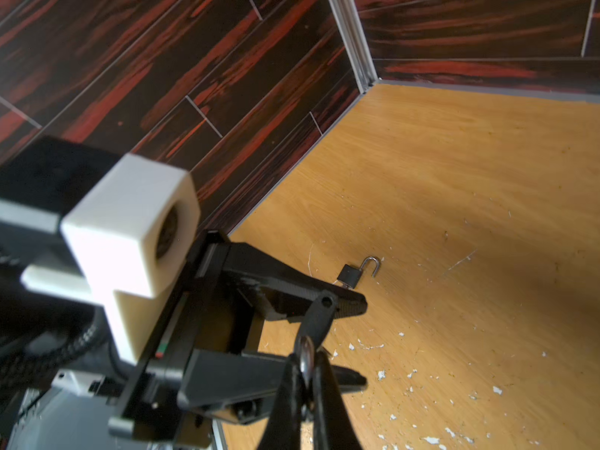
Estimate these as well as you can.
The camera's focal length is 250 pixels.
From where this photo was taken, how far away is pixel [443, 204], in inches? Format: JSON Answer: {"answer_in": 15.3}
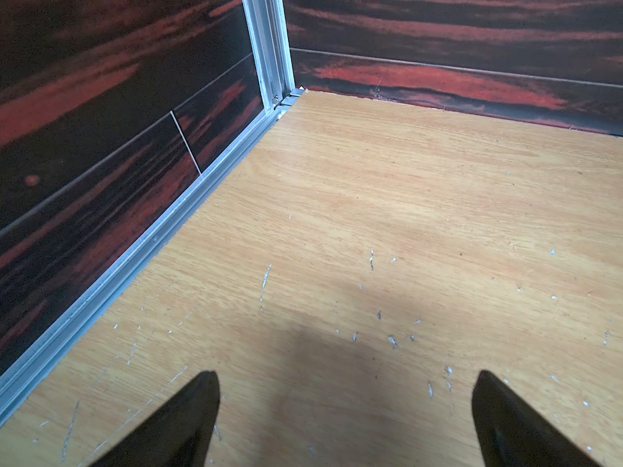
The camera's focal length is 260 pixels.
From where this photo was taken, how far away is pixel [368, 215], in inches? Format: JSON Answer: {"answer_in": 9.5}
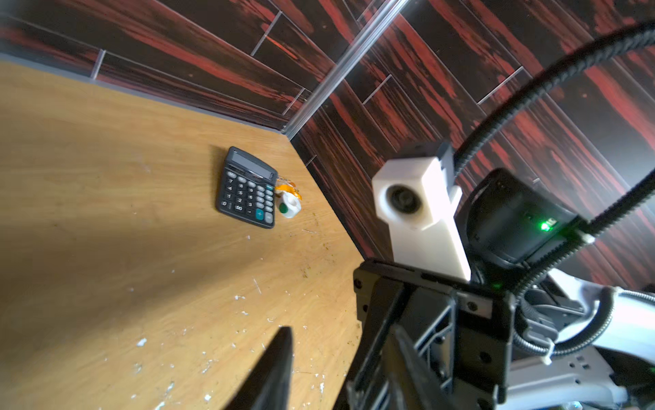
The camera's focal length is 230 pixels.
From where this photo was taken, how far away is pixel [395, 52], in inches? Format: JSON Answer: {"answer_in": 26.6}
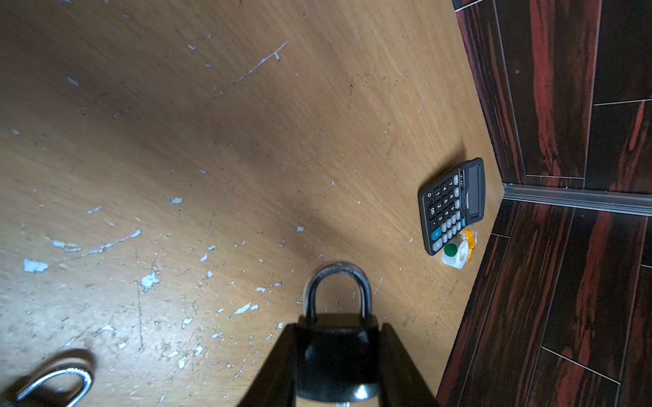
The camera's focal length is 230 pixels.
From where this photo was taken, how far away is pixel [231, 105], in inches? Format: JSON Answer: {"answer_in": 6.7}
